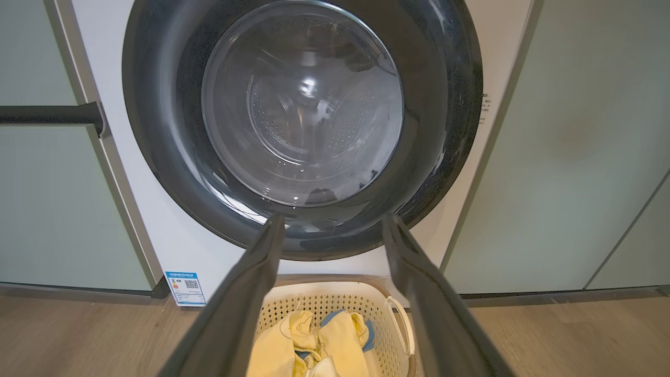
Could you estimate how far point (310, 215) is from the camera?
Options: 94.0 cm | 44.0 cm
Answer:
44.0 cm
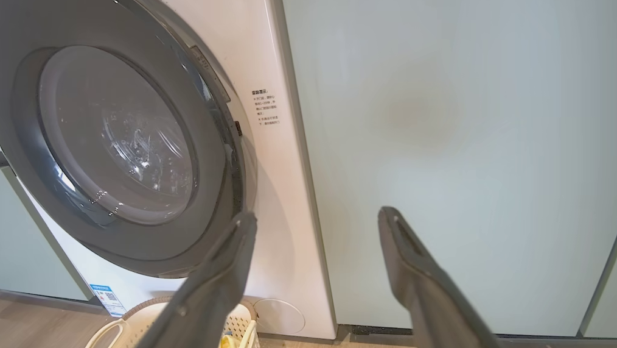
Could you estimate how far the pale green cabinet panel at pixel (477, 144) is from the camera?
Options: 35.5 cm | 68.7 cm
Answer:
35.5 cm
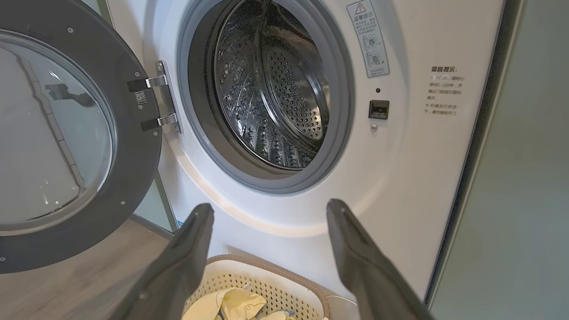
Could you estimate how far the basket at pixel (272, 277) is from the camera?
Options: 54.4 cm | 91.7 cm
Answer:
54.4 cm
